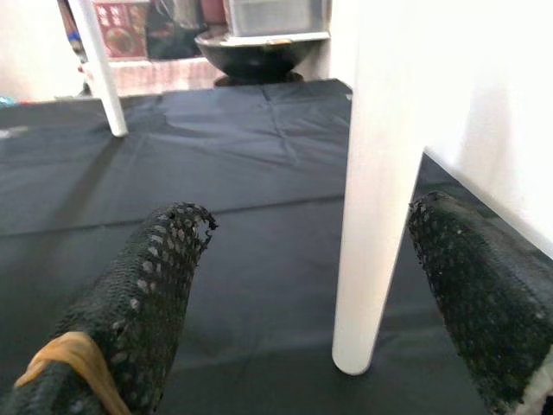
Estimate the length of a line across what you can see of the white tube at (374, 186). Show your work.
Actual size ≈ 3.1 cm
Opposite edges: (346, 184), (412, 190)
Size in the image = √((412 − 346)² + (190 − 184)²) = 66 px
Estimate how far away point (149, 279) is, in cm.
6.8
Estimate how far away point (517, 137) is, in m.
0.37
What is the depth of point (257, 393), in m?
0.23
